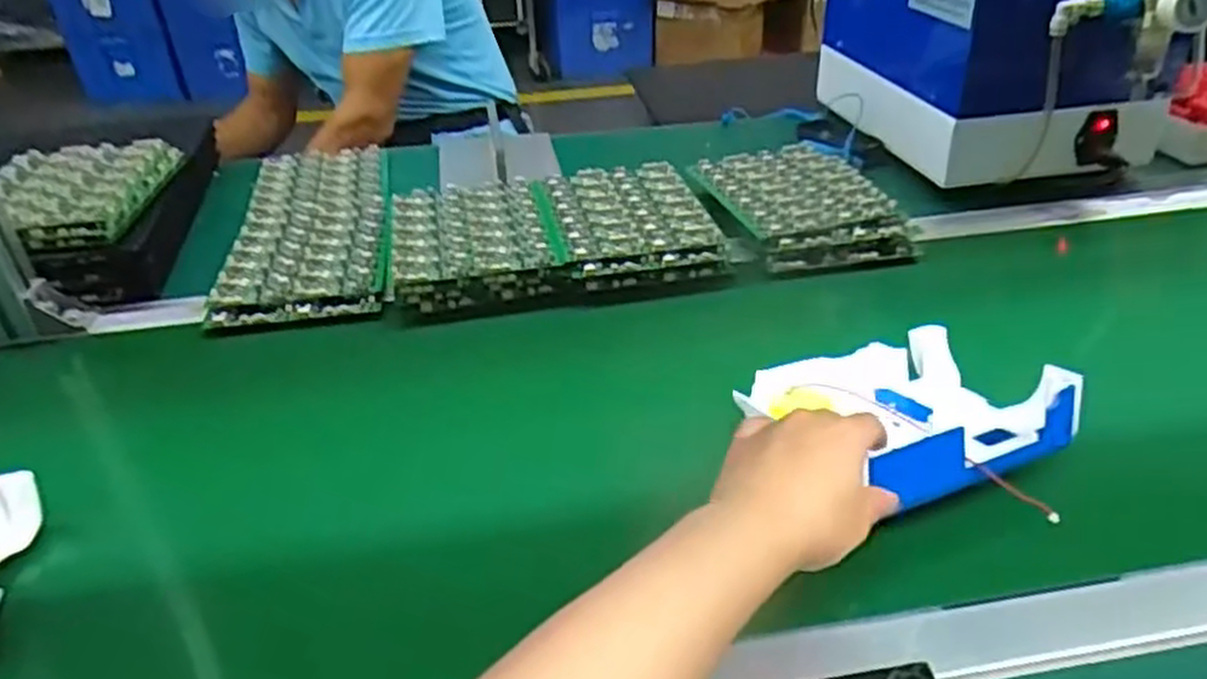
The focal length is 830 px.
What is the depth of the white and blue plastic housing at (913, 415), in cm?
55.7
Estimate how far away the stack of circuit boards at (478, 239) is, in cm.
79.6
